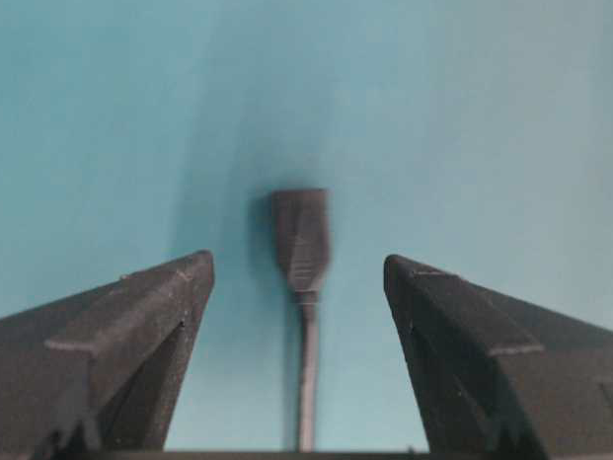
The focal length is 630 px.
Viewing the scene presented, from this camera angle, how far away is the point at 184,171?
187 mm

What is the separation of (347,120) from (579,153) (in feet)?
0.243

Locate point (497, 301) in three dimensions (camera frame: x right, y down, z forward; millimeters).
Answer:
(31, 12, 102)

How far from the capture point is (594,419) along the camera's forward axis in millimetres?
69

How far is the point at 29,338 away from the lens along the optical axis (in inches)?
3.27

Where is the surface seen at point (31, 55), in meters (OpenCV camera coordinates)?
(-0.081, -0.051, 0.182)

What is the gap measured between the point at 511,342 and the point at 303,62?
0.127m

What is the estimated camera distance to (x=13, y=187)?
182 mm

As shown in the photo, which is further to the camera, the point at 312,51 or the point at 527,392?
the point at 312,51

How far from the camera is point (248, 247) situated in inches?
7.46

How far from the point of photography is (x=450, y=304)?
0.103 m

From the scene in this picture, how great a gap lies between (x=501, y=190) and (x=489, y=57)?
1.62 inches

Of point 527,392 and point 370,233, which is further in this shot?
point 370,233

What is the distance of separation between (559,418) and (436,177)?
0.131 metres

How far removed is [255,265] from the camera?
190mm

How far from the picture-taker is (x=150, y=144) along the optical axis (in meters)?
0.186

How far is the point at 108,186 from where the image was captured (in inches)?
7.27

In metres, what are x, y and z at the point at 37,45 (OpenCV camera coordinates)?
(-0.079, -0.054, 0.182)

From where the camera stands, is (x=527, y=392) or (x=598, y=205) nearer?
(x=527, y=392)

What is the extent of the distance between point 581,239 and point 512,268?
0.079ft
